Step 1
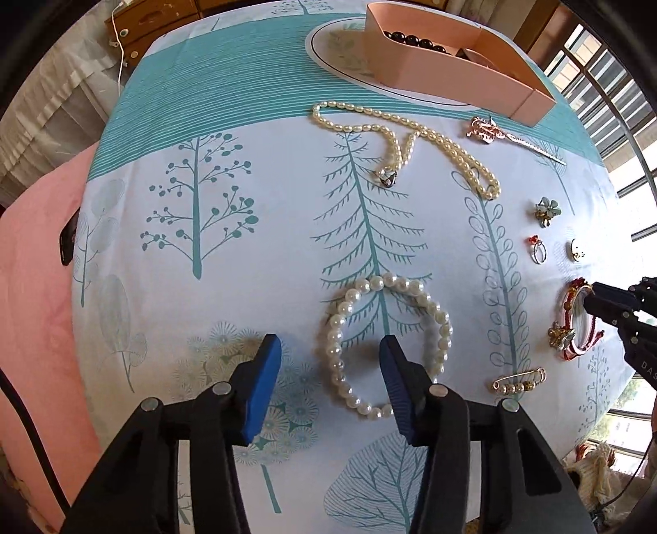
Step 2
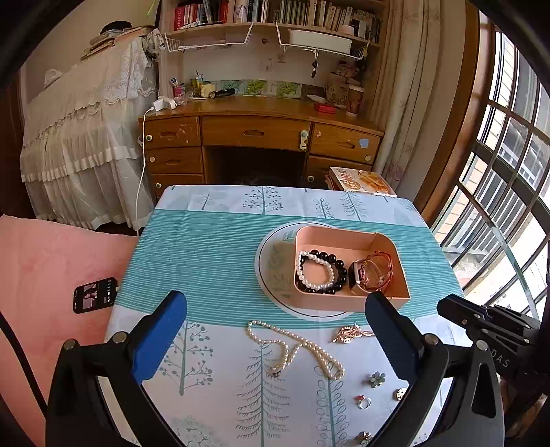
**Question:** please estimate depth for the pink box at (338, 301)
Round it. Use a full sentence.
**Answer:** The distance between the lens and the pink box at (338, 301) is 26 cm.

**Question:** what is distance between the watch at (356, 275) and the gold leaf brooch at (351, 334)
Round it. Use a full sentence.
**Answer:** The vector from the watch at (356, 275) to the gold leaf brooch at (351, 334) has a length of 9 cm.

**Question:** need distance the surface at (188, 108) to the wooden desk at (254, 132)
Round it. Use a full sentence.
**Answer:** Between the surface at (188, 108) and the wooden desk at (254, 132), the distance is 37 cm.

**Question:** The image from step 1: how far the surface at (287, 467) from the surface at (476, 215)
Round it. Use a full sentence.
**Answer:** The segment joining the surface at (287, 467) and the surface at (476, 215) has a length of 19 cm.

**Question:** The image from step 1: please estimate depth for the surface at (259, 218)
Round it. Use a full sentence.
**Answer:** The z-distance from the camera to the surface at (259, 218) is 14 cm.

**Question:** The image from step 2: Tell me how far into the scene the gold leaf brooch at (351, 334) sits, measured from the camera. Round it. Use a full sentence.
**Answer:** From the lens, the gold leaf brooch at (351, 334) is about 26 cm away.

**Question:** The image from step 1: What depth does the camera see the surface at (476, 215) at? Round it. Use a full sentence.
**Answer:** Along the camera's viewing axis, the surface at (476, 215) is 14 cm out.

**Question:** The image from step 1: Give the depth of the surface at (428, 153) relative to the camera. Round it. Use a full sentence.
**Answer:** The surface at (428, 153) lies at roughly 15 cm from the camera.

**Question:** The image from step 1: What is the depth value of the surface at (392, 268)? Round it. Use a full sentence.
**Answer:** The surface at (392, 268) lies at roughly 13 cm from the camera.

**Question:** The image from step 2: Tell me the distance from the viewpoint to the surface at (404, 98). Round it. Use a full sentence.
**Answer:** The camera's distance to the surface at (404, 98) comes out to 65 cm.

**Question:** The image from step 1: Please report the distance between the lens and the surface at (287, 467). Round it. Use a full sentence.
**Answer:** Along the camera's viewing axis, the surface at (287, 467) is 12 cm out.

